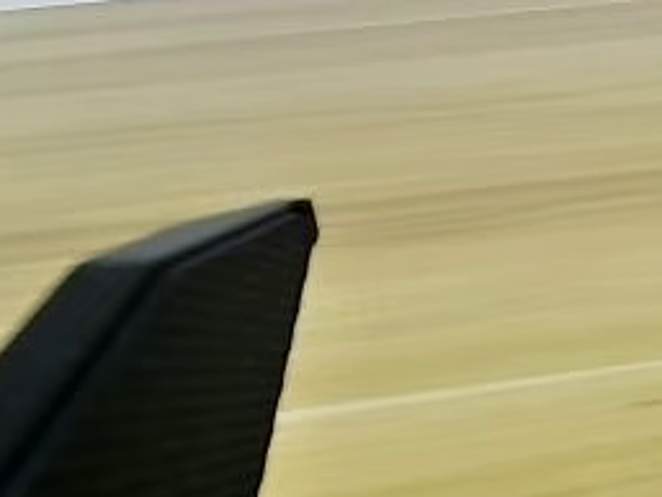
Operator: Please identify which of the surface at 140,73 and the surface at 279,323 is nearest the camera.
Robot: surface at 279,323
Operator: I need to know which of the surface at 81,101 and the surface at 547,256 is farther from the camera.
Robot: surface at 81,101
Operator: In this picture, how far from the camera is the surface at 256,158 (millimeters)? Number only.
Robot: 337
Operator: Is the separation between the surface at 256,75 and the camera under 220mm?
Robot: No.
